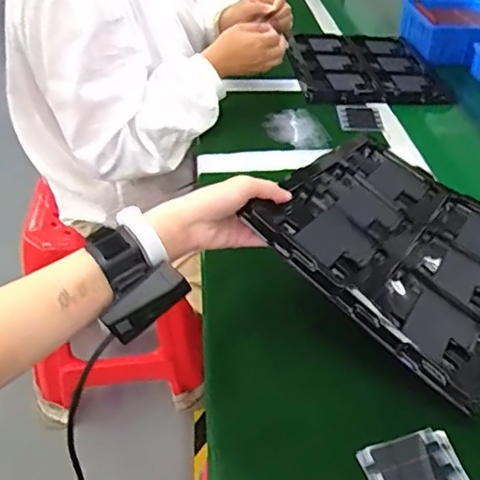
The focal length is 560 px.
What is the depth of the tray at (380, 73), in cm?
110.7
